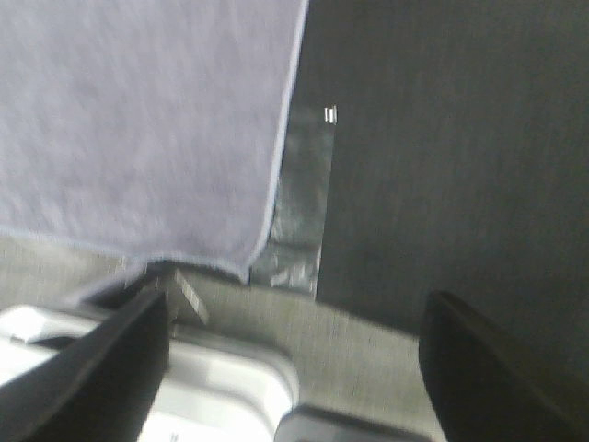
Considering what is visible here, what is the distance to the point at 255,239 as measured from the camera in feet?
1.001

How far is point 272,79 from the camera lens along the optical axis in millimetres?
320

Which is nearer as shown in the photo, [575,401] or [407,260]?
[575,401]

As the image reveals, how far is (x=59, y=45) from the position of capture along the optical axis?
1.110 feet

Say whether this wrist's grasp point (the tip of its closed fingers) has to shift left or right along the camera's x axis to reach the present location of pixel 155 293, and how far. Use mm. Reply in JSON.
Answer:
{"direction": "left", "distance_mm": 34}

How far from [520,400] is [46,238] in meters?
0.324

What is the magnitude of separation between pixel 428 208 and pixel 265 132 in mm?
120

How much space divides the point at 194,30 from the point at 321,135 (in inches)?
4.72

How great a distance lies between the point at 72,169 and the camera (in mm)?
325

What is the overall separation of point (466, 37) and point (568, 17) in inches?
2.64

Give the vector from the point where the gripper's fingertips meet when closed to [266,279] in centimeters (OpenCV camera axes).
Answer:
(-1.9, 1.8, 18.1)

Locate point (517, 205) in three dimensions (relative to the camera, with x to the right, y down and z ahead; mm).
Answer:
(141, 0, 293)

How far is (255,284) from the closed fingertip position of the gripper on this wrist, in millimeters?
184

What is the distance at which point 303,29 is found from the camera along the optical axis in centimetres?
32.3

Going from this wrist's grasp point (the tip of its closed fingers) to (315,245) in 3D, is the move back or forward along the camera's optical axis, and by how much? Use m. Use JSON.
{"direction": "forward", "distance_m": 0.181}

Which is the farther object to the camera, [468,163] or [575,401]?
[468,163]

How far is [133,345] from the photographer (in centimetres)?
9.6

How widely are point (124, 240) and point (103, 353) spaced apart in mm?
244

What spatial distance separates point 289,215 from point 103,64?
174 mm

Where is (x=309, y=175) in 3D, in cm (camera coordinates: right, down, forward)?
(1.0, -2.0, 30.9)

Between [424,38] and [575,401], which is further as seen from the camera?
[424,38]

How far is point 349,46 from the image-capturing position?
31.8 centimetres

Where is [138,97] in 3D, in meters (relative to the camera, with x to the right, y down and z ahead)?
(-0.111, -0.076, 0.328)

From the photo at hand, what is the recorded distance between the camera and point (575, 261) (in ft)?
0.936

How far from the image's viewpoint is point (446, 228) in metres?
0.295
